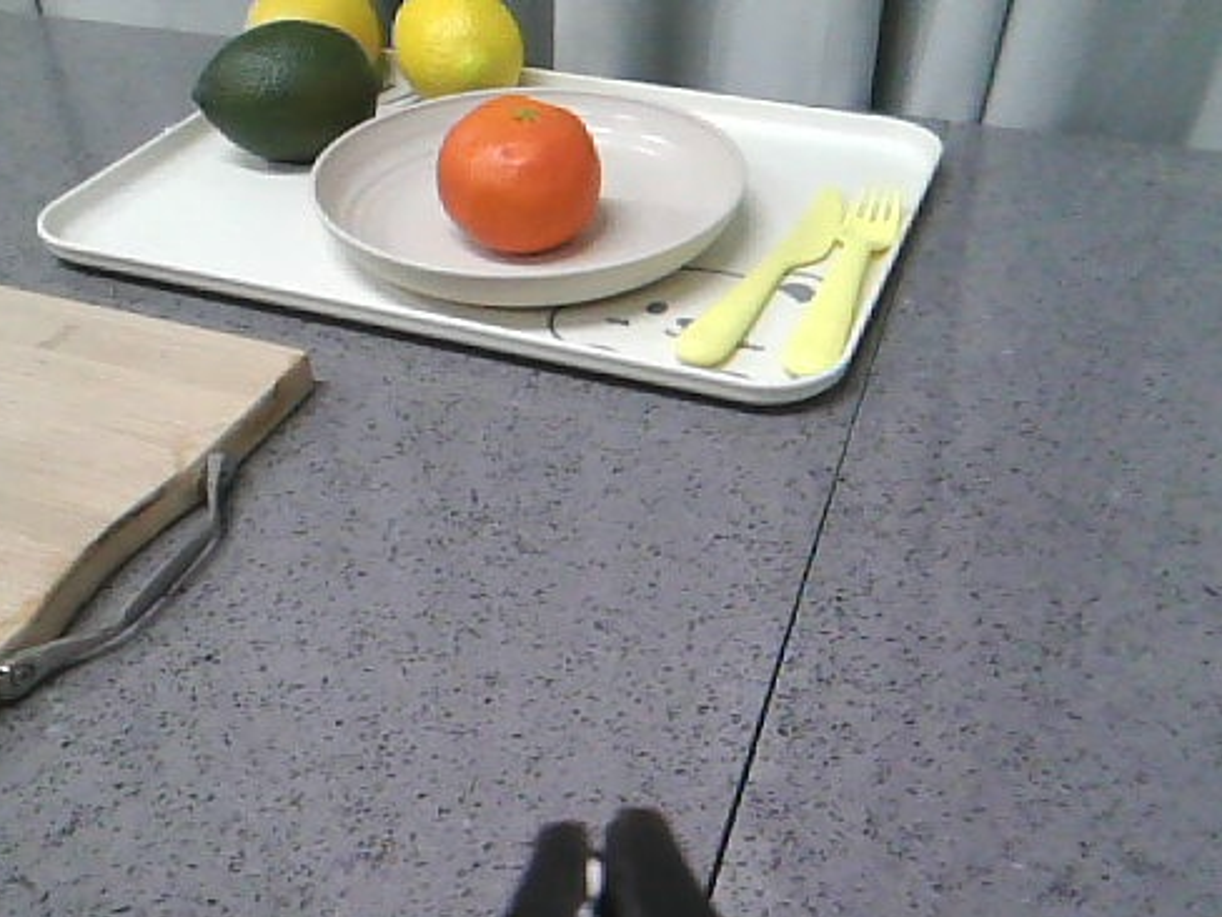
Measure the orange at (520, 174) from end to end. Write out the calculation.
Real span ≈ 7.0 cm
Opposite edges: (438, 161), (598, 188)
Span in the image = √((598 − 438)² + (188 − 161)²) = 162 px
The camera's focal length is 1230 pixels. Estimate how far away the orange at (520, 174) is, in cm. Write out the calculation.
Distance from the camera = focal length × real span ÷ span in the image = 1230 × 7.0 ÷ 162 = 53.1 cm
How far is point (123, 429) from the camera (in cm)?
43.7
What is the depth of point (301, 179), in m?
0.624
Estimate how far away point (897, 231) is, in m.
0.561
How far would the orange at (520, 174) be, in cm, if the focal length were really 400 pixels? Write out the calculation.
Distance from the camera = focal length × real span ÷ span in the image = 400 × 7.0 ÷ 162 = 17.3 cm
